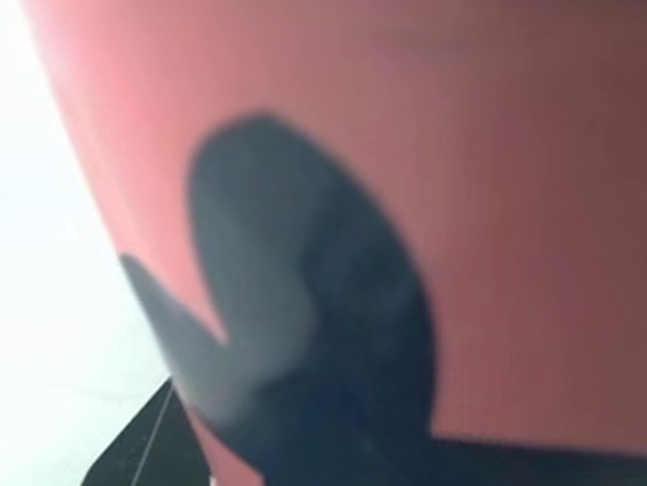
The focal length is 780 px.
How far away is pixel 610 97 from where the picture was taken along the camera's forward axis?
0.037 m

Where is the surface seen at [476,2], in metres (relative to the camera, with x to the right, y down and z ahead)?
(0.007, -0.011, 0.036)

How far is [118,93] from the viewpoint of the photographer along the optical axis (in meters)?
0.049

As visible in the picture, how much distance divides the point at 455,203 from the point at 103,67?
0.023m

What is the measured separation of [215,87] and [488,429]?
0.027m

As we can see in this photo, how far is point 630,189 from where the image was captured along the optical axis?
3.9 centimetres

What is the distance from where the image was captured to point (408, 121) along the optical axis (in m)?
0.040

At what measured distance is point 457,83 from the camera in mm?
39

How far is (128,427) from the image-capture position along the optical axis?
0.071 m

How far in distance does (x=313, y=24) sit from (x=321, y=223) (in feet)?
0.038

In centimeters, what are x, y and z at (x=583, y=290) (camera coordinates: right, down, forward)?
(1.5, 0.3, 4.2)

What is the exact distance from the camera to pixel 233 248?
0.051 m

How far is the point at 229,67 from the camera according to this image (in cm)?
4.4

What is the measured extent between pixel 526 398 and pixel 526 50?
2.2cm

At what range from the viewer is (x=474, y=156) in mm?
40

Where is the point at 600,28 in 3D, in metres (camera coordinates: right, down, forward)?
(0.013, -0.010, 0.035)
